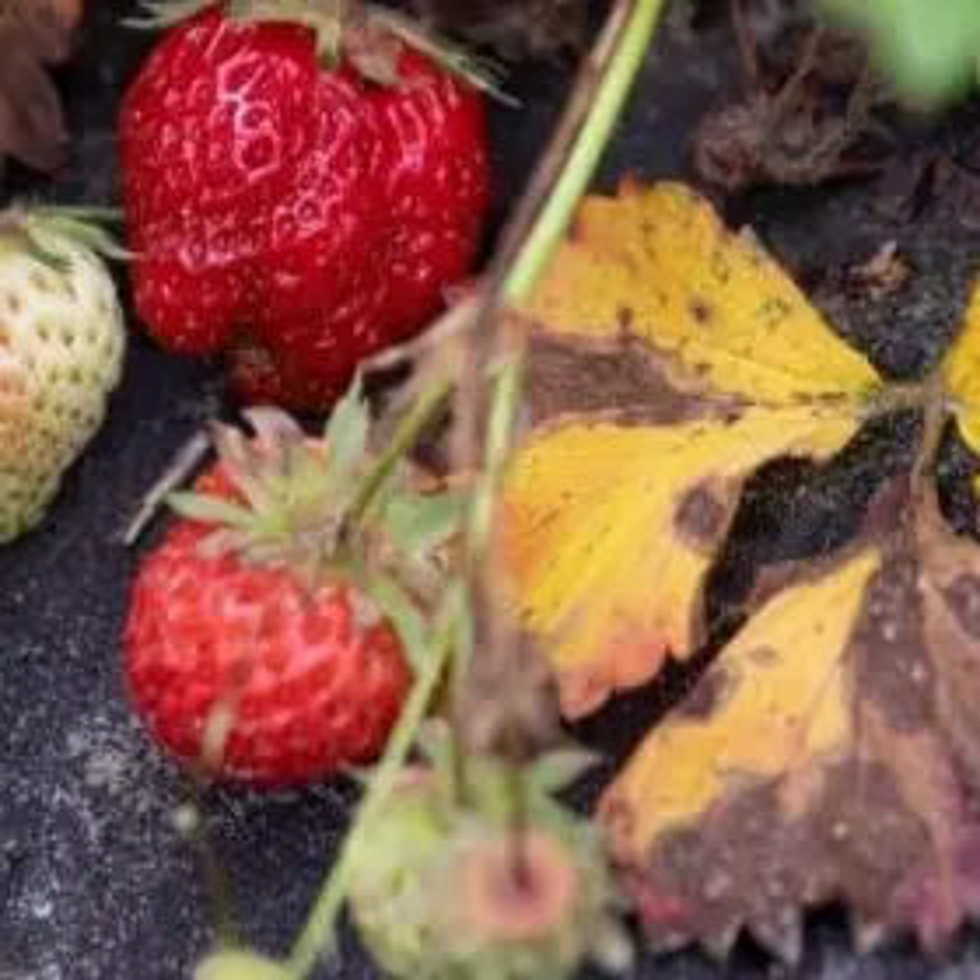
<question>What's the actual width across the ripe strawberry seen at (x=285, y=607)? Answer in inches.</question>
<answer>1.0 in.</answer>
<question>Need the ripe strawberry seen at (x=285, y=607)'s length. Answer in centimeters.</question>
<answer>3.7 cm.</answer>
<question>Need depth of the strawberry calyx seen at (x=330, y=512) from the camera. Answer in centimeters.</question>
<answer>50.8 cm.</answer>
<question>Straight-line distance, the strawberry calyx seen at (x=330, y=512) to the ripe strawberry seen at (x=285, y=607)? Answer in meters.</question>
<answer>0.010 m.</answer>
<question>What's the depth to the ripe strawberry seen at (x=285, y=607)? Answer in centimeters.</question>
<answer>50.5 cm.</answer>
